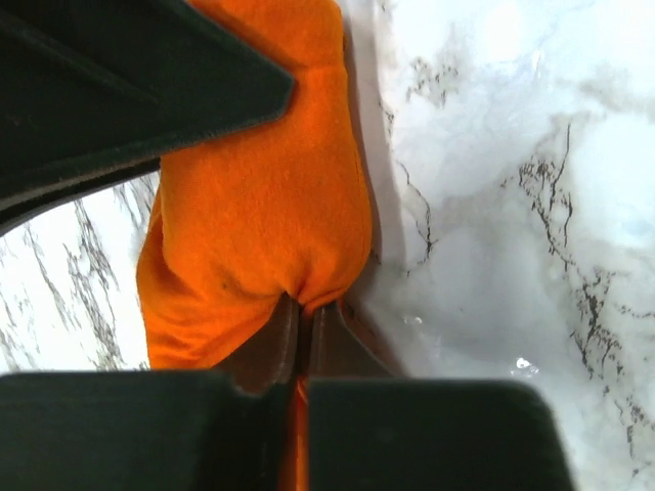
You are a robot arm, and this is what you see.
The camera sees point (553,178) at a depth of 11.0 cm.
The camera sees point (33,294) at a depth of 34.4 cm.
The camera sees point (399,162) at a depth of 13.3 cm.
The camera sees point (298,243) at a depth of 12.0 cm.
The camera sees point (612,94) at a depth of 9.9 cm.
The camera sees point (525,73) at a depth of 10.7 cm.
